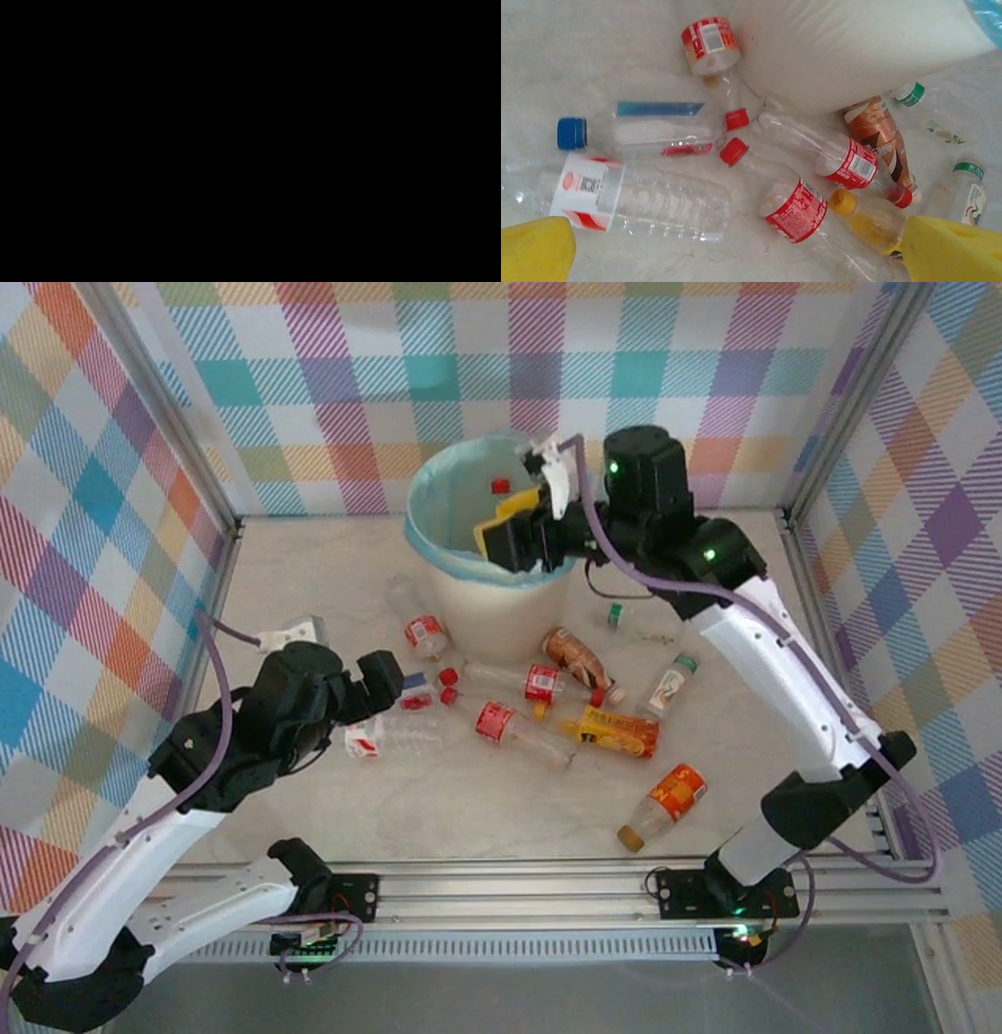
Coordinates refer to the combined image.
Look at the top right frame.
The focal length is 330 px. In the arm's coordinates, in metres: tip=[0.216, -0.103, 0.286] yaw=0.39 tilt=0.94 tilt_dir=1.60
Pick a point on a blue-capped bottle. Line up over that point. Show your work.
Blue-capped bottle: at (640, 129)
Going straight down, the gripper lands at: (617, 244)
Error right in the picture ~ 0.004 m
Error up in the picture ~ 0.105 m
Picture right, in the arm's axes = (cos(yaw), sin(yaw)) = (cos(0.39), sin(0.39)) = (0.925, 0.380)
Picture up, in the arm's axes = (-sin(yaw), cos(yaw)) = (-0.380, 0.925)
Move = error right * picture right + error up * picture up = 0.004 * (0.925, 0.380) + 0.105 * (-0.380, 0.925) = (-0.036, 0.099) m
Goal = tip + move = (0.216, -0.103) + (-0.036, 0.099) = (0.180, -0.004) m
Distance to move = sqrt((-0.036)**2 + 0.099**2) = 0.105 m
Lined up before moving (within 0.02 m)? 0.105 >= 0.02, so no
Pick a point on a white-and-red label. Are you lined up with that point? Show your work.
White-and-red label: at (615, 197)
Going straight down, the gripper lands at: (617, 244)
Error right in the picture ~ -0.013 m
Error up in the picture ~ 0.037 m
Picture right, in the arm's axes = (cos(yaw), sin(yaw)) = (cos(0.39), sin(0.39)) = (0.925, 0.380)
Picture up, in the arm's axes = (-sin(yaw), cos(yaw)) = (-0.380, 0.925)
Move = error right * picture right + error up * picture up = -0.013 * (0.925, 0.380) + 0.037 * (-0.380, 0.925) = (-0.026, 0.029) m
Goal = tip + move = (0.216, -0.103) + (-0.026, 0.029) = (0.190, -0.074) m
Distance to move = sqrt((-0.026)**2 + 0.029**2) = 0.039 m
Lined up (within 0.02 m)? 0.039 >= 0.02, so no
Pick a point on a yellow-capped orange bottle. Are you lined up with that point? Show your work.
Yellow-capped orange bottle: at (870, 222)
Going straight down, the gripper lands at: (617, 244)
Error right in the picture ~ 0.285 m
Error up in the picture ~ 0.025 m
Picture right, in the arm's axes = (cos(yaw), sin(yaw)) = (cos(0.39), sin(0.39)) = (0.925, 0.380)
Picture up, in the arm's axes = (-sin(yaw), cos(yaw)) = (-0.380, 0.925)
Move = error right * picture right + error up * picture up = 0.285 * (0.925, 0.380) + 0.025 * (-0.380, 0.925) = (0.254, 0.131) m
Goal = tip + move = (0.216, -0.103) + (0.254, 0.131) = (0.470, 0.028) m
Distance to move = sqrt(0.254**2 + 0.131**2) = 0.286 m
Lined up (within 0.02 m)? 0.286 >= 0.02, so no
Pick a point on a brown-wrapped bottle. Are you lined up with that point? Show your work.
Brown-wrapped bottle: at (878, 135)
Going straight down, the gripper lands at: (617, 244)
Error right in the picture ~ 0.309 m
Error up in the picture ~ 0.134 m
Picture right, in the arm's axes = (cos(yaw), sin(yaw)) = (cos(0.39), sin(0.39)) = (0.925, 0.380)
Picture up, in the arm's axes = (-sin(yaw), cos(yaw)) = (-0.380, 0.925)
Move = error right * picture right + error up * picture up = 0.309 * (0.925, 0.380) + 0.134 * (-0.380, 0.925) = (0.235, 0.241) m
Goal = tip + move = (0.216, -0.103) + (0.235, 0.241) = (0.451, 0.138) m
Distance to move = sqrt(0.235**2 + 0.241**2) = 0.337 m
Lined up (within 0.02 m)? 0.337 >= 0.02, so no
